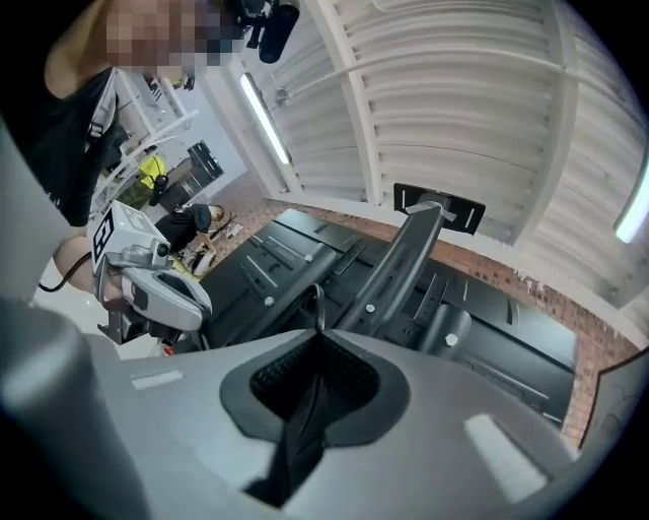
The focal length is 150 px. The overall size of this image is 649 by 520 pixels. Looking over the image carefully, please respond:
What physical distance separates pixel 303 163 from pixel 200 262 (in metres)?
2.012

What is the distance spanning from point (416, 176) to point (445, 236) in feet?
2.057

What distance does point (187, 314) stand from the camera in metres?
0.107

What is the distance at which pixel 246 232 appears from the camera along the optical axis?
2.209 m

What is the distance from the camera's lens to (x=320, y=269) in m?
0.242

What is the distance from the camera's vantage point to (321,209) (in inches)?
75.25

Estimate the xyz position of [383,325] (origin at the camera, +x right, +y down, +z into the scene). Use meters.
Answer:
(0.081, 0.091, 0.190)

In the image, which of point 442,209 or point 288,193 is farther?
point 288,193

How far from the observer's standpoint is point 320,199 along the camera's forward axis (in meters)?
2.116

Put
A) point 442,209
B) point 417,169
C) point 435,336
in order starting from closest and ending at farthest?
point 435,336 → point 442,209 → point 417,169

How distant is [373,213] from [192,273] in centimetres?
231.8

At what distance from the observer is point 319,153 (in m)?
1.731

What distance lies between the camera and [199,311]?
0.383 feet

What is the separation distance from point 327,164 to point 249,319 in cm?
206.2

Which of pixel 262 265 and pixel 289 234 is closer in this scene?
pixel 262 265

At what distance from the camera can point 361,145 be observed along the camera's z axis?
1.189 metres

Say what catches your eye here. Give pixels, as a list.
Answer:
- black cable (321,309)

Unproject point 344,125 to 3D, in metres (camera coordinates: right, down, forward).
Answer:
(0.201, -1.305, 1.227)
